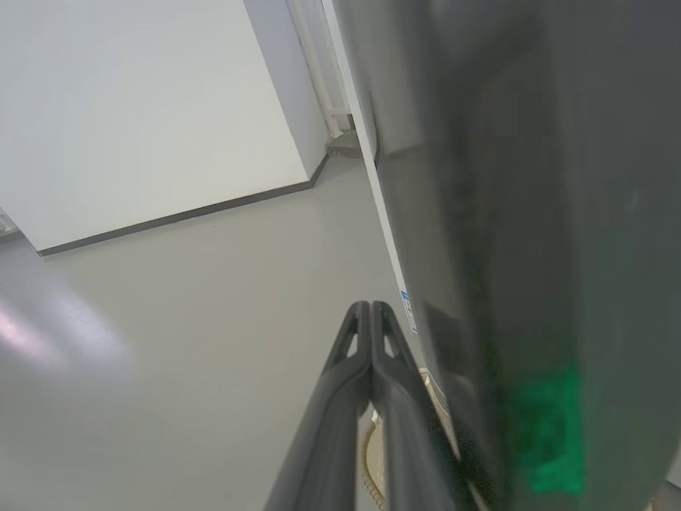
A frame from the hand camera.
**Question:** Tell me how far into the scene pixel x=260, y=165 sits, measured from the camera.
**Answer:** Approximately 181 cm.

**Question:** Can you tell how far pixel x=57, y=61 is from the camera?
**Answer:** About 136 cm from the camera.

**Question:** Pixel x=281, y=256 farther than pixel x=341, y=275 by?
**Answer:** It's 23 cm deeper.

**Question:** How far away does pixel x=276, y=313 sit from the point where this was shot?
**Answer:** It's 103 cm away.

